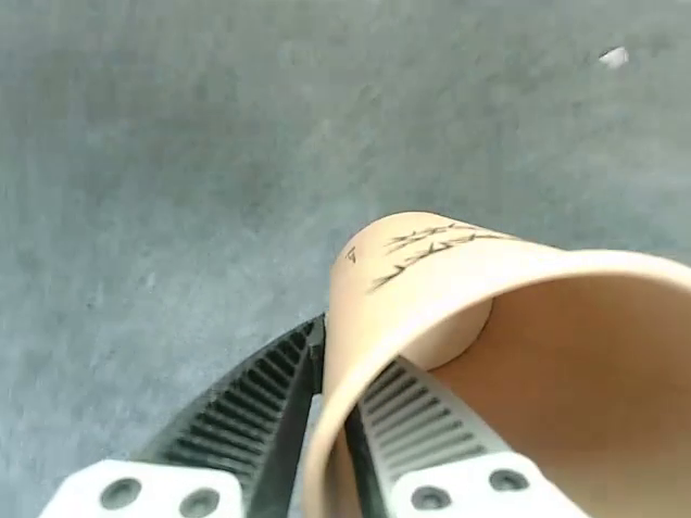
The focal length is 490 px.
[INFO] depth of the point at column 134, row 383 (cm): 28.8
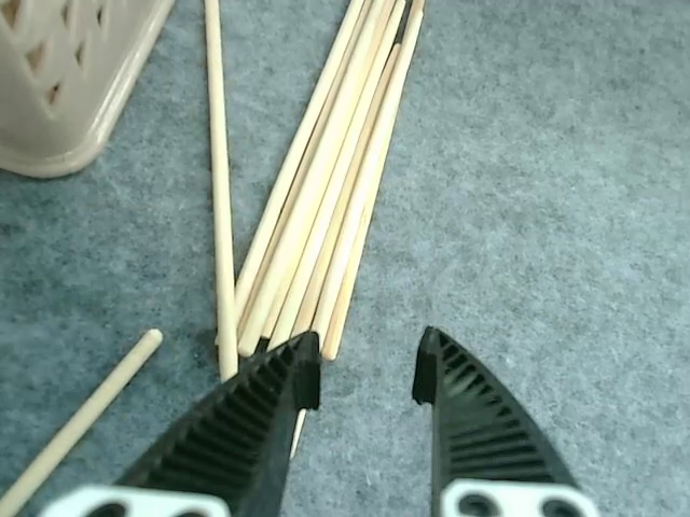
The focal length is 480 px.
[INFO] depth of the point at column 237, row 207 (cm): 17.2
